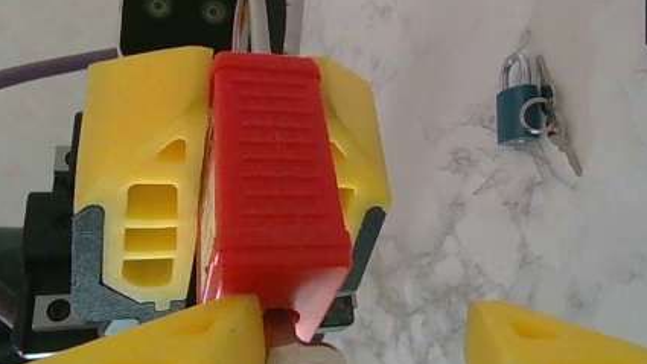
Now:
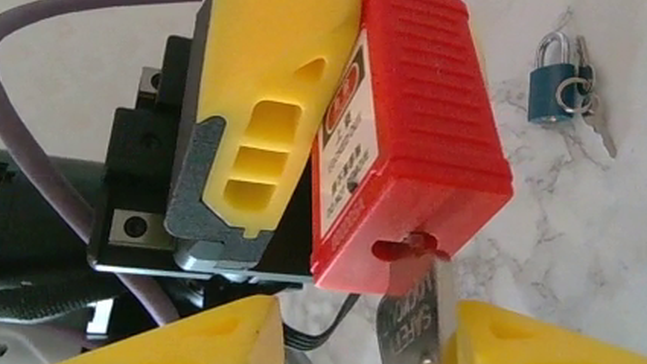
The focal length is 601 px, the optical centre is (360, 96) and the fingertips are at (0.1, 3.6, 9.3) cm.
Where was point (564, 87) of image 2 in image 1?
[526, 108]
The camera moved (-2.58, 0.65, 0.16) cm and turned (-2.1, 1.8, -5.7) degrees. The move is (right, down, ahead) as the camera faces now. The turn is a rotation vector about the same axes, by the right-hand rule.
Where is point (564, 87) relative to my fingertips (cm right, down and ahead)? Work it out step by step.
Match in image 1: (526, 108)
Lens distortion: small
Corrected for the turn = (526, 108) rotated by (2.1, -1.8, 5.7) degrees = (505, 101)
Disparity in x = 505 - 564 = -59 px
Pixels from centre = 505 - 360 = 145 px
Depth = (focal length * move right - pixels from centre * move ahead) / disparity = (601 * (-2.58) - 145 * 0.16) / (-59) = (-1550.58 - 23.2) / (-59) = -1573.78 / (-59) = 26.7 cm
Right of the camera = (x - centre x) * depth / focal length = (564 - 360) * 26.7 / 601 = 9.1 cm
Down from the camera = (y - centre y) * depth / focal length = (87 - 96) * 26.7 / 601 = -0.4 cm
Offset = (right, down, depth) - fingertips = (9.1, -0.4, 26.7) - (0.1, 3.6, 9.3) = (9.0, -4.0, 17.4) cm
Between the fingers? no
